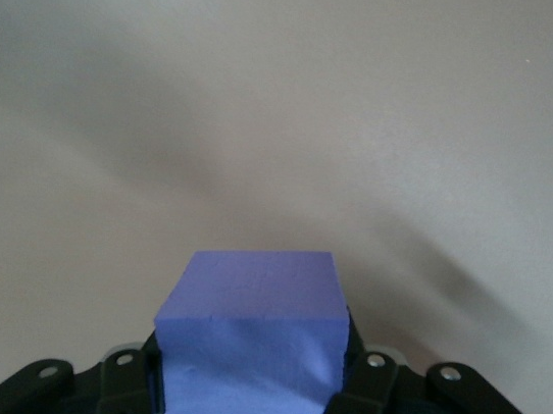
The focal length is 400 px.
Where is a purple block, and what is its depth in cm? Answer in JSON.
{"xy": [253, 323], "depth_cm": 10.9}
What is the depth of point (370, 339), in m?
0.389
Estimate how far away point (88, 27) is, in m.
0.299
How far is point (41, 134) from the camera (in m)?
0.319
